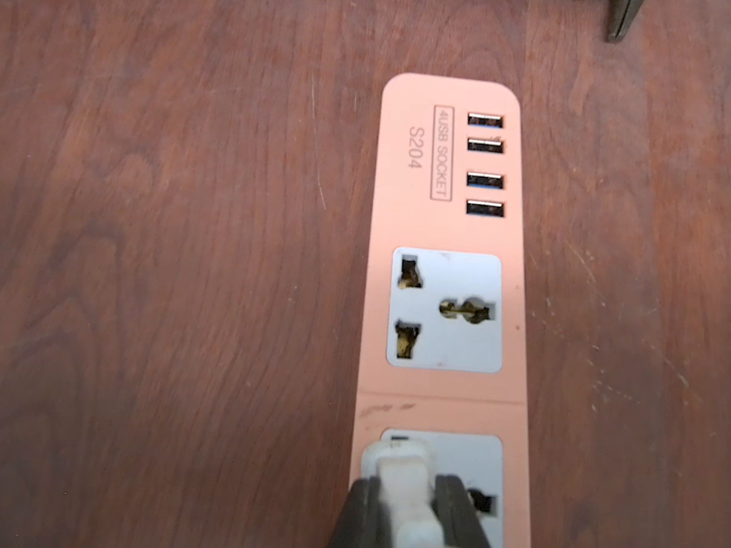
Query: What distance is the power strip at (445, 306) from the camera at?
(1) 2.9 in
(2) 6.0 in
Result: 2
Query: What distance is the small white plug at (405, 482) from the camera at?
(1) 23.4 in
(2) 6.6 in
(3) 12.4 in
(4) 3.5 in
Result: 4
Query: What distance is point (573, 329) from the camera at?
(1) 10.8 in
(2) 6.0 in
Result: 2
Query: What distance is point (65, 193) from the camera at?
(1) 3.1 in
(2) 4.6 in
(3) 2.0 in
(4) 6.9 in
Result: 4
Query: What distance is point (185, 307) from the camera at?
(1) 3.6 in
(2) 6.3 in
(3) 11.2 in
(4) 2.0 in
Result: 2
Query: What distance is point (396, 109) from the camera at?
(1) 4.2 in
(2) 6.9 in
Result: 2
